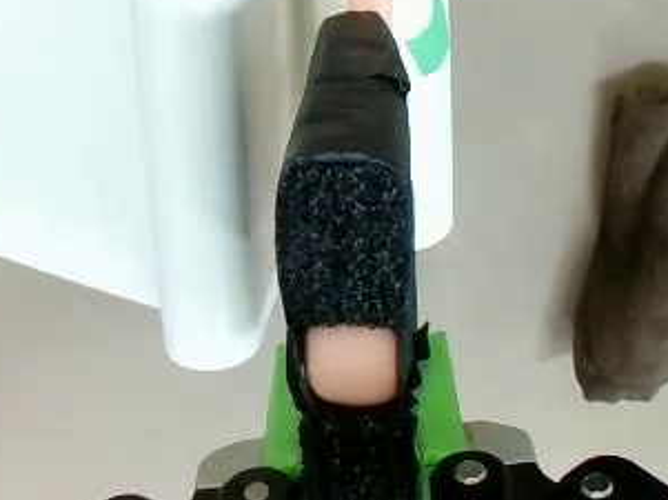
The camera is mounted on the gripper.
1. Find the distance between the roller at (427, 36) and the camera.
22.5 cm
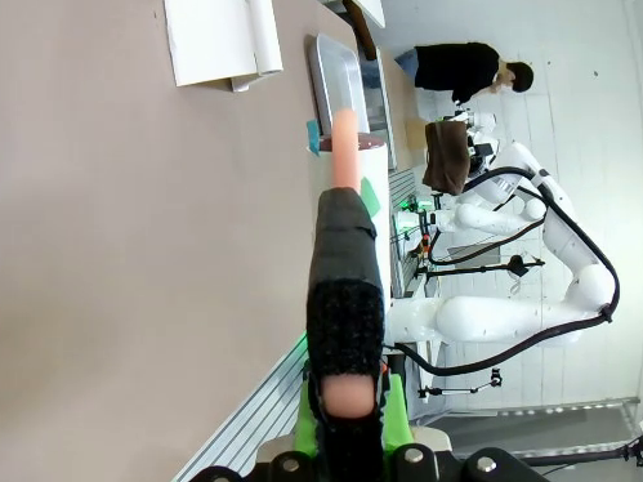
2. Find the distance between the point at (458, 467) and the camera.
9.9 cm
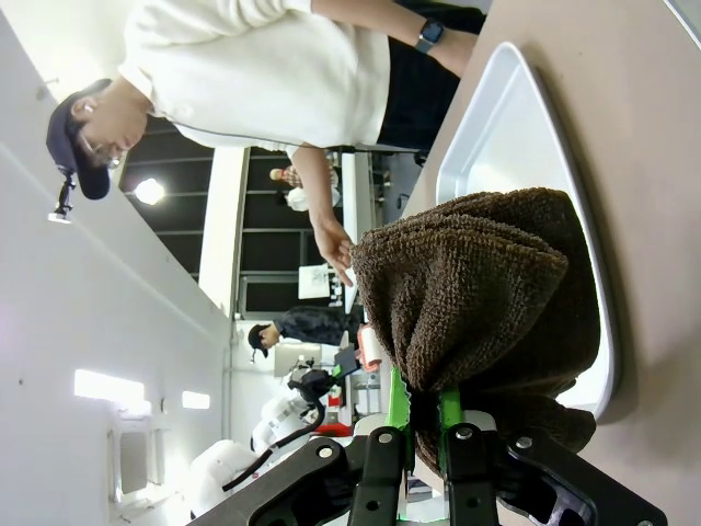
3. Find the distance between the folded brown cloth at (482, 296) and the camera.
10.9 cm
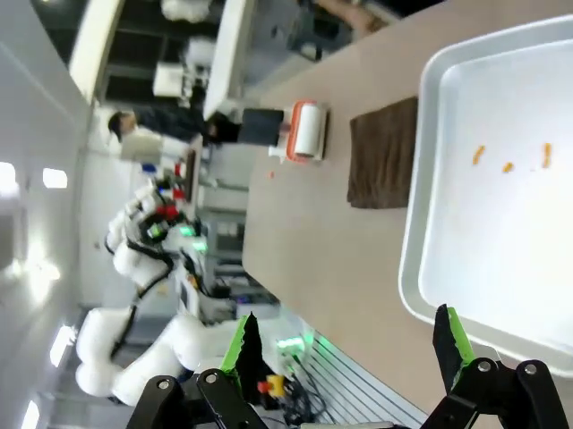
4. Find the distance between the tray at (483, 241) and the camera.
32.6 cm
